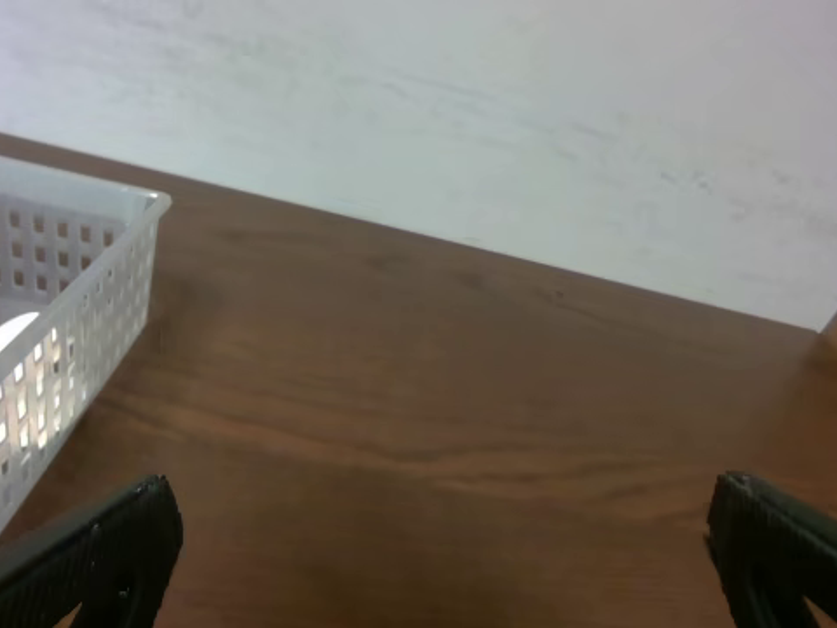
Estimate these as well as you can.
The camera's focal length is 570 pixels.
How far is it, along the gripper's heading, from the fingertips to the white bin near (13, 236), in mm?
about 254 mm
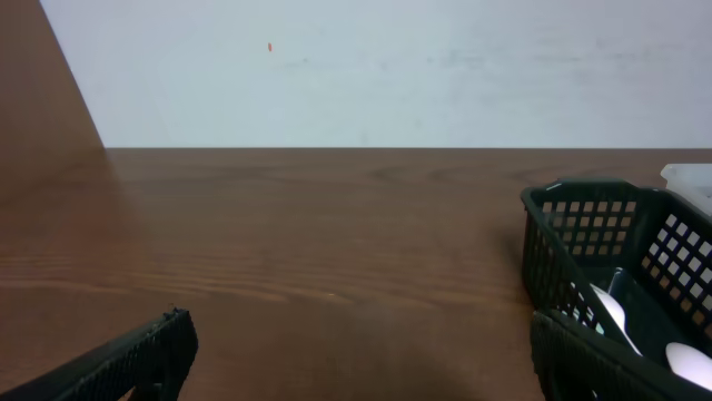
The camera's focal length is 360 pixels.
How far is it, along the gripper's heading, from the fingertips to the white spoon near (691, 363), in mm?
about 102 mm
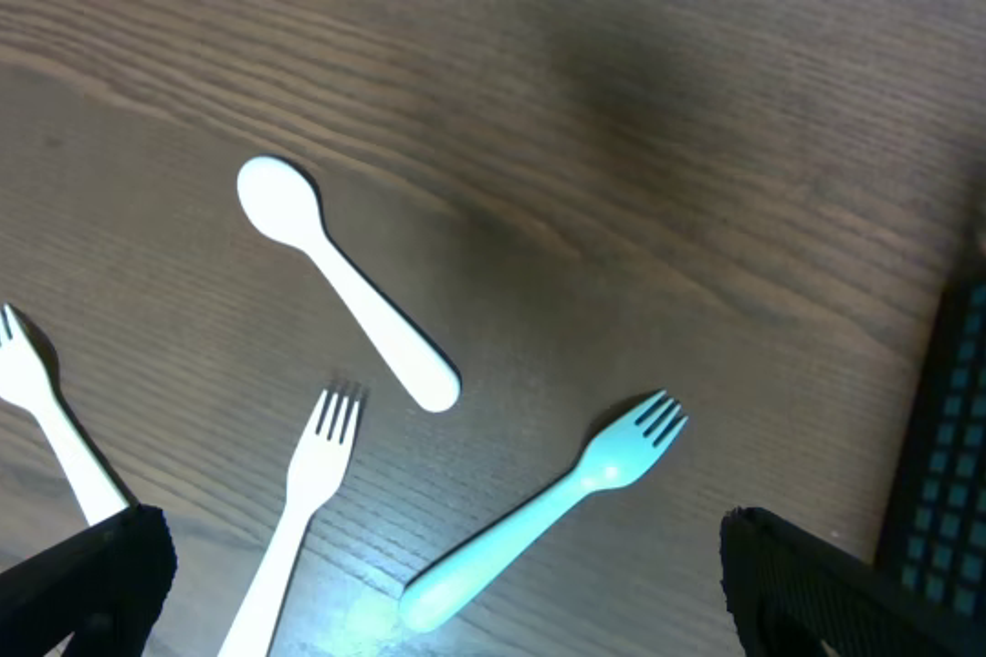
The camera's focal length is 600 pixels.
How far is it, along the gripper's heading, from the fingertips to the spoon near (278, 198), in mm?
about 224 mm
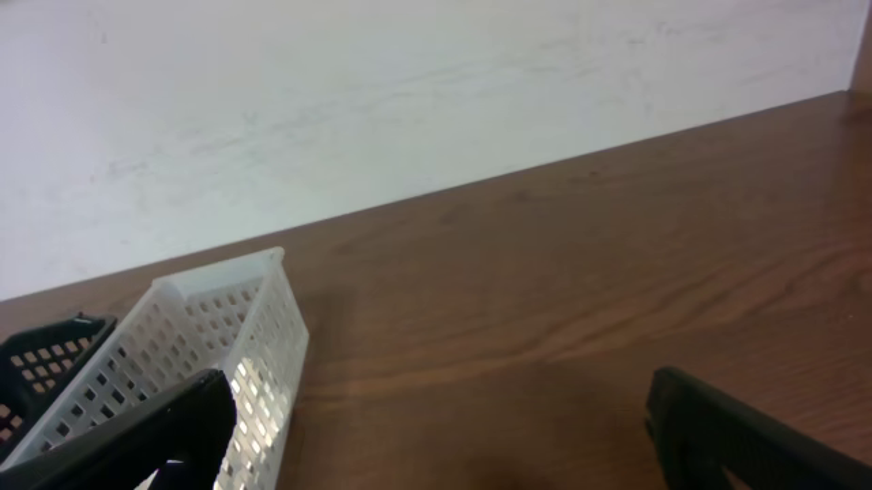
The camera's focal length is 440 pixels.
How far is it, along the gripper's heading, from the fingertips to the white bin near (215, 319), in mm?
about 257 mm
